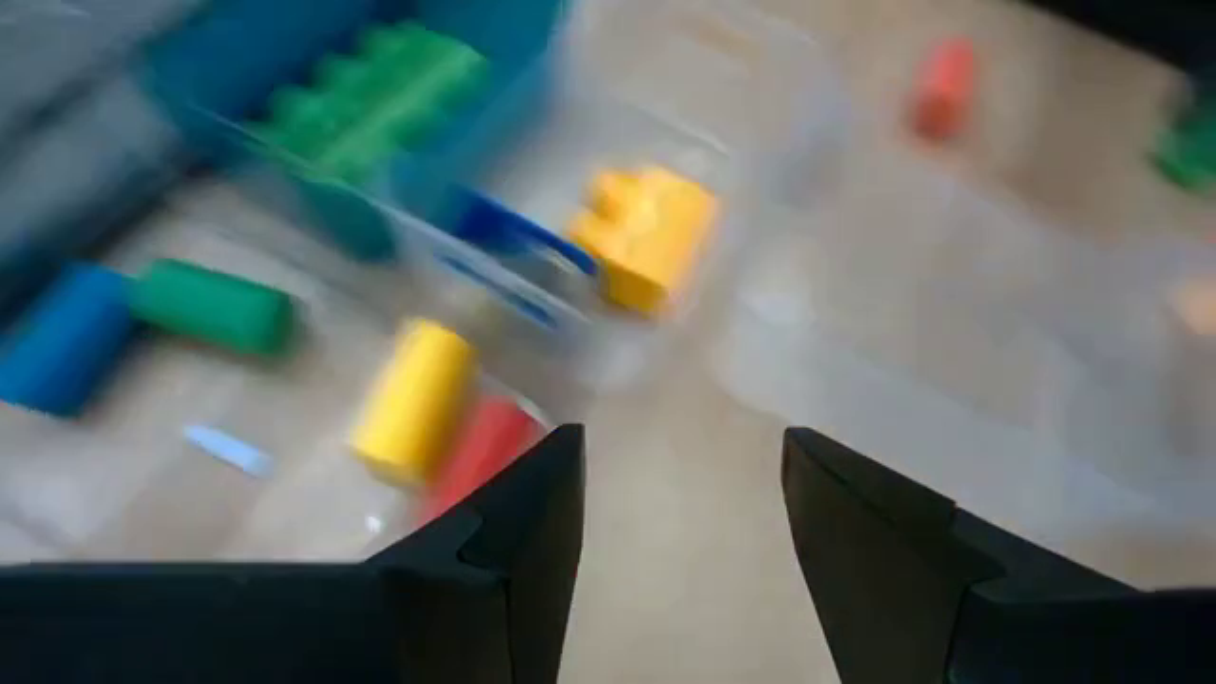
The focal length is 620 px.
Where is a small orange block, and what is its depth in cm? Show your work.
Location: (947, 82)
Edges: (933, 139), (959, 38)
Size in pixels = sqrt((959 - 933)**2 + (139 - 38)**2) = 104 px
Actual size ~ 6.9 cm
Distance = focal length * actual size / size in pixels = 620 * 6.9 / 104 = 41.1 cm
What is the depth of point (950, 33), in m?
0.45
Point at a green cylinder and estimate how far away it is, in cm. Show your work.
Location: (200, 303)
Edges: (204, 339), (223, 274)
Size in pixels = sqrt((223 - 204)**2 + (339 - 274)**2) = 68 px
Actual size ~ 3.0 cm
Distance = focal length * actual size / size in pixels = 620 * 3.0 / 68 = 27.4 cm
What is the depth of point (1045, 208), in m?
0.38
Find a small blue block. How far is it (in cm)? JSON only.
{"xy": [65, 344], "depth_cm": 25.0}
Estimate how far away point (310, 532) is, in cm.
25.3
